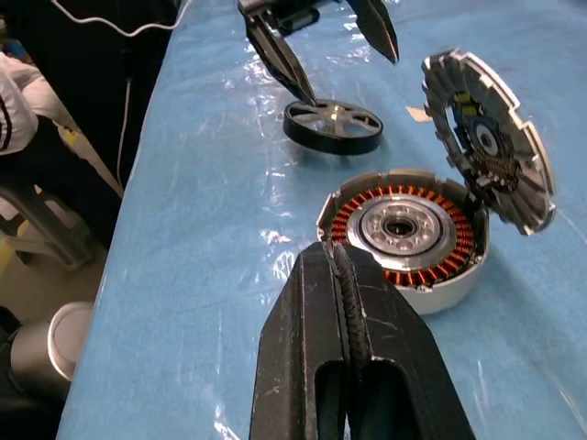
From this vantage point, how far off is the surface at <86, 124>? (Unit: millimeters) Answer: 951 mm
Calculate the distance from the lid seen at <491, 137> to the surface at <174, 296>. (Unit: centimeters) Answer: 19.1 cm
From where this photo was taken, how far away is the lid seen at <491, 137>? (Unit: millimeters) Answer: 156 mm
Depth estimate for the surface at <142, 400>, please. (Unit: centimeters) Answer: 18.1 cm
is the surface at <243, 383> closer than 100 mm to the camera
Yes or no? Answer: No
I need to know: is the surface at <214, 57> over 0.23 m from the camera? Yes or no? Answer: Yes
